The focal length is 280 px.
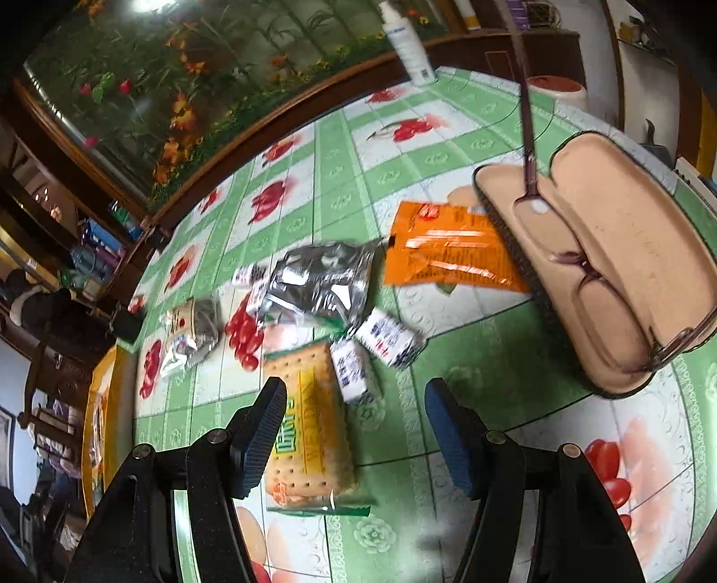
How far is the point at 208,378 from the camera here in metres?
0.22

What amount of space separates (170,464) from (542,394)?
5.88 inches

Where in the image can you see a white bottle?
[410, 41]

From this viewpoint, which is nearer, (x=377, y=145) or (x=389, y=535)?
(x=389, y=535)

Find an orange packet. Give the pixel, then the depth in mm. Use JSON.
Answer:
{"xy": [448, 252], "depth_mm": 148}

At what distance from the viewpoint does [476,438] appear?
73 millimetres

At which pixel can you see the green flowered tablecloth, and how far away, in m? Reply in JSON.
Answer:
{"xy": [493, 377], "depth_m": 0.118}

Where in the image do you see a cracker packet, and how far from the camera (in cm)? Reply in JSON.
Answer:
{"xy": [310, 431], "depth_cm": 12.9}

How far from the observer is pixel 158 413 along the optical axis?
24.0 cm

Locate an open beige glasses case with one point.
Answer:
(627, 278)

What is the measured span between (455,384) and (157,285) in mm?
547

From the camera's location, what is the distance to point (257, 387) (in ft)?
0.61

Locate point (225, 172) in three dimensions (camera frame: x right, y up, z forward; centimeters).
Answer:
(-60.2, 63.9, 107.2)

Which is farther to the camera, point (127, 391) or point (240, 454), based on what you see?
point (127, 391)

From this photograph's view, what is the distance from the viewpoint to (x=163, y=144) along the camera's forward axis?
90.5 cm

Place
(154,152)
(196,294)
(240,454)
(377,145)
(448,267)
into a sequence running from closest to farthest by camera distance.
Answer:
1. (240,454)
2. (448,267)
3. (377,145)
4. (196,294)
5. (154,152)

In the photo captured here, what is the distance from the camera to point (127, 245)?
1.20 m

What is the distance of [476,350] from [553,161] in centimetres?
14.7

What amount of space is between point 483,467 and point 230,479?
73mm

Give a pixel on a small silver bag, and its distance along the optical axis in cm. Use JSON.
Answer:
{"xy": [193, 326], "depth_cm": 21.8}

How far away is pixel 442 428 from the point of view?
91 millimetres

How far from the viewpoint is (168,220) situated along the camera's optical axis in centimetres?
119.1

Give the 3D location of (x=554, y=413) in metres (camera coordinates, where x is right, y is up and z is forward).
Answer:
(0.091, -0.047, 0.095)
